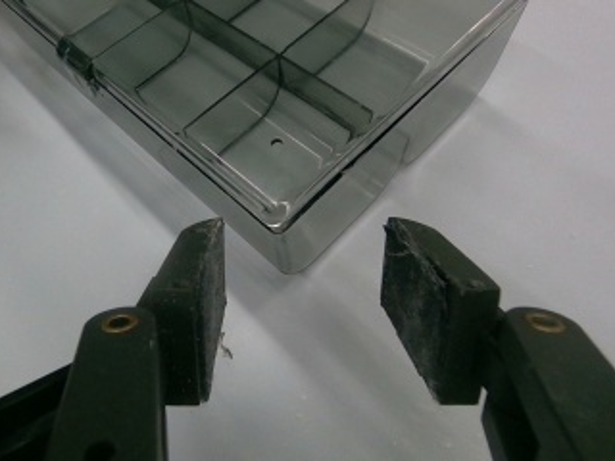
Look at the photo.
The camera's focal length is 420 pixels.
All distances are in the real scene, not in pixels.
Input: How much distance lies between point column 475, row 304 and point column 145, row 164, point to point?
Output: about 14.6 centimetres
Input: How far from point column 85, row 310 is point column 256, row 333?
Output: about 6.3 centimetres
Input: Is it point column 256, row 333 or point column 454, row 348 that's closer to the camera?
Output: point column 454, row 348
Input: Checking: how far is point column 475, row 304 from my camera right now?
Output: about 7.1 centimetres
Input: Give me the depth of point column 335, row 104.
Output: about 16.2 centimetres
